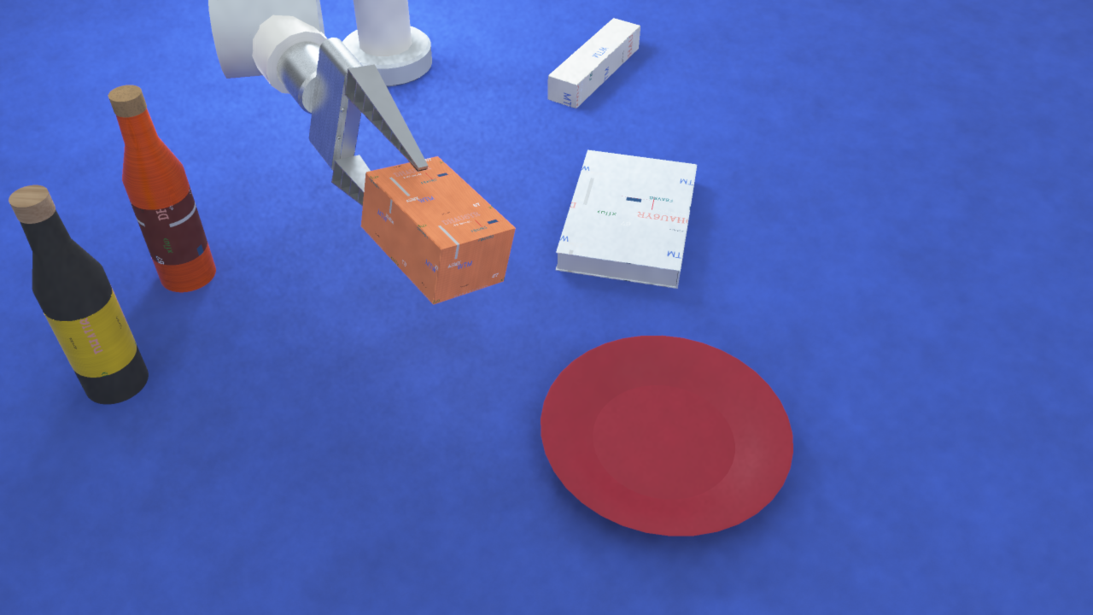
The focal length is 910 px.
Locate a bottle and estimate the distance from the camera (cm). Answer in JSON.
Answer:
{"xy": [78, 303], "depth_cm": 80.1}

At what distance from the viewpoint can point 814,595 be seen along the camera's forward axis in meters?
0.76

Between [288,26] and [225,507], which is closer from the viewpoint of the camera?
[225,507]

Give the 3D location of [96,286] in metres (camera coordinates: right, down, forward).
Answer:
(-0.398, -0.019, 0.808)

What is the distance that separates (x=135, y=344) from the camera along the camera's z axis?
88.6 cm

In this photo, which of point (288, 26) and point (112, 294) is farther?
point (288, 26)

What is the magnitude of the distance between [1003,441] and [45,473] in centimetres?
89.5

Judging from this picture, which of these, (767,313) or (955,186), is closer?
(767,313)

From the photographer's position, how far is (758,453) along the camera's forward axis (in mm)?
844

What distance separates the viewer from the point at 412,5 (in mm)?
1495

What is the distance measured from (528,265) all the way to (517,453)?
0.27m

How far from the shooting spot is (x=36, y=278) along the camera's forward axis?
78.8 centimetres

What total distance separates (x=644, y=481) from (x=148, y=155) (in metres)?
0.57

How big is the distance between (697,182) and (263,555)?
68.8 centimetres

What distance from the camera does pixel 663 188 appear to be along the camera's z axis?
1.11 m

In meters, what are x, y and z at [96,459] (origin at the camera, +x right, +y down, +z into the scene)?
(-0.416, 0.141, 0.843)

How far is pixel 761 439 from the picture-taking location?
855mm

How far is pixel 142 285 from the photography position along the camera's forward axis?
1.01m
